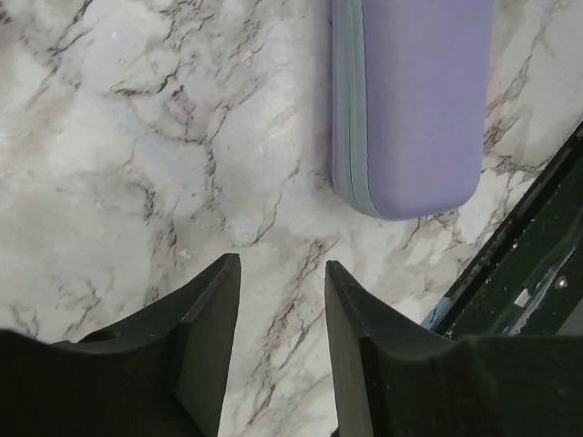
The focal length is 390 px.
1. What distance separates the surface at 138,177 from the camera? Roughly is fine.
7 inches.
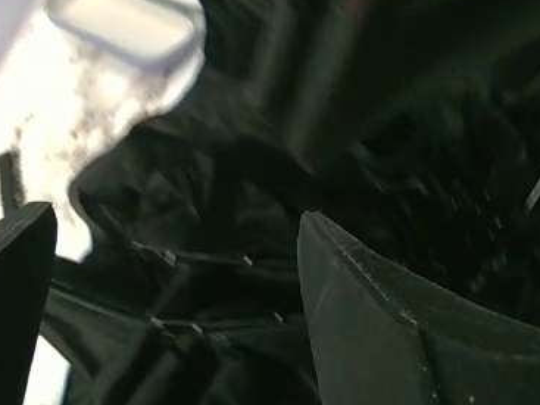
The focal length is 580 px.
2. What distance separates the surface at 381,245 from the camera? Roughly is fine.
11 inches.
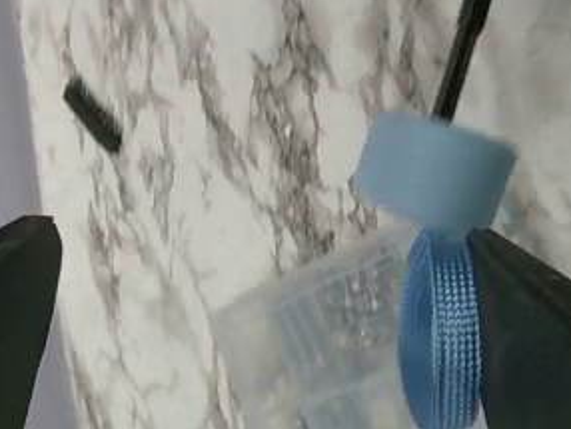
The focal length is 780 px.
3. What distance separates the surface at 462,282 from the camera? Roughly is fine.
6 inches.
